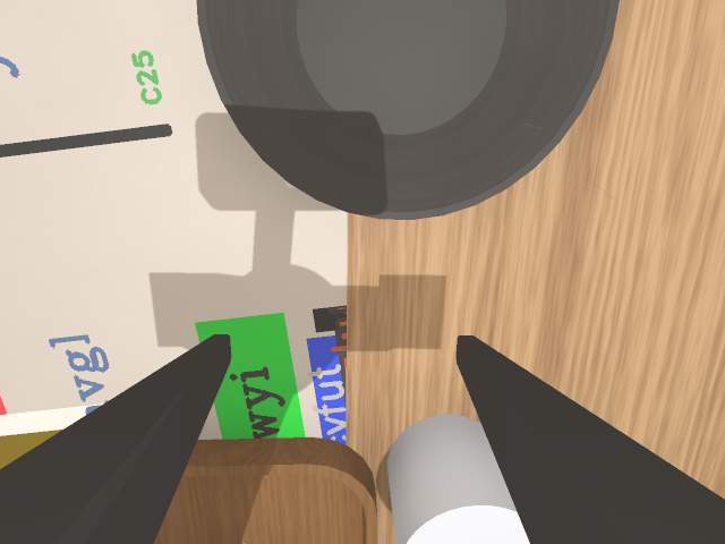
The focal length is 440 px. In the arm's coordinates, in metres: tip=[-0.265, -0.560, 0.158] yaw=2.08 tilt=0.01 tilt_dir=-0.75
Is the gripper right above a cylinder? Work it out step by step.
Cylinder: pixel (450, 486)
Spot straight below the gripper: (346, 271)
Gap right in the picture ≈ 0.042 m
Gap up in the picture ≈ -0.074 m
Picture right, in the arm's axes = (cos(yaw), sin(yaw)) = (cos(2.08), sin(2.08)) = (-0.487, 0.873)
Picture up, in the arm's axes = (-sin(yaw), cos(yaw)) = (-0.873, -0.487)
Move = gap right × picture right + gap up × picture up = 0.042 × (-0.487, 0.873) + (-0.074) × (-0.873, -0.487) = (0.044, 0.073) m
Target = tip + move = (-0.265, -0.560) + (0.044, 0.073) = (-0.221, -0.487) m
Length of the move = √(0.044² + 0.073²) = 0.085 m
Lined up (within 0.02 m)? 0.085 ≥ 0.02, so no
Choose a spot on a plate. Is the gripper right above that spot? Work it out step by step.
Plate: pixel (404, 92)
Spot straight below the gripper: (346, 271)
Gap right in the picture ≈ 0.022 m
Gap up in the picture ≈ 0.075 m
Picture right, in the arm's axes = (cos(yaw), sin(yaw)) = (cos(2.08), sin(2.08)) = (-0.487, 0.873)
Picture up, in the arm's axes = (-sin(yaw), cos(yaw)) = (-0.873, -0.487)
Move = gap right × picture right + gap up × picture up = 0.022 × (-0.487, 0.873) + 0.075 × (-0.873, -0.487) = (-0.076, -0.017) m
Target = tip + move = (-0.265, -0.560) + (-0.076, -0.017) = (-0.341, -0.577) m
Length of the move = √((-0.076)² + (-0.017)²) = 0.078 m
Lined up (within 0.02 m)? 0.078 ≥ 0.02, so no
